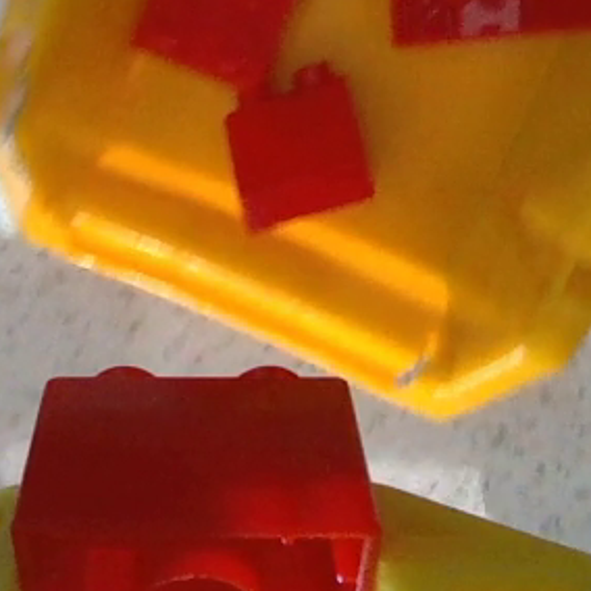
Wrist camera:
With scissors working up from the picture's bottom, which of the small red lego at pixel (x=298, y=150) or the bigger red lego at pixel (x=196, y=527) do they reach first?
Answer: the bigger red lego
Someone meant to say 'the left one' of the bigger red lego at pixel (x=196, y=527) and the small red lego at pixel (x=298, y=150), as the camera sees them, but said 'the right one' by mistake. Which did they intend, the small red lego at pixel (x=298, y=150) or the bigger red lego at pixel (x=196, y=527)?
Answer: the bigger red lego
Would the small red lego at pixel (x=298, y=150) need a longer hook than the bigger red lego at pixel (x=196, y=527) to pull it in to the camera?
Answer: yes
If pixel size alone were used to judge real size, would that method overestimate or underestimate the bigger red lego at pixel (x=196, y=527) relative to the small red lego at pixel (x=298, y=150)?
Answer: overestimate
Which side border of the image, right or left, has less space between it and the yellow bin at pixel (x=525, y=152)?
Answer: right
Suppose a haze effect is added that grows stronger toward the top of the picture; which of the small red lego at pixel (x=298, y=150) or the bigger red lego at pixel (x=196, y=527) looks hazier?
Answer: the small red lego
